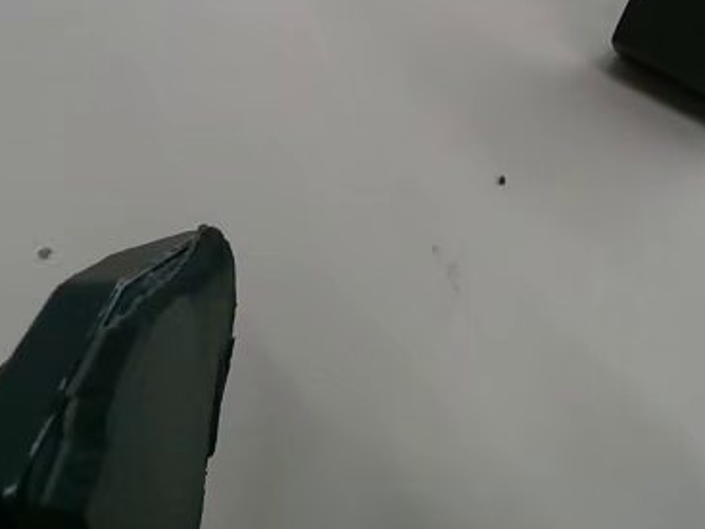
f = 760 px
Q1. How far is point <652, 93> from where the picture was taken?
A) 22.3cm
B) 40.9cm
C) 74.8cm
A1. A)

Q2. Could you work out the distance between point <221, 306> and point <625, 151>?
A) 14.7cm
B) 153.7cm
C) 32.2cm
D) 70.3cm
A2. A)

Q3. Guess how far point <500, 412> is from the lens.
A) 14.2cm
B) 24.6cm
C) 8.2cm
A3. A)

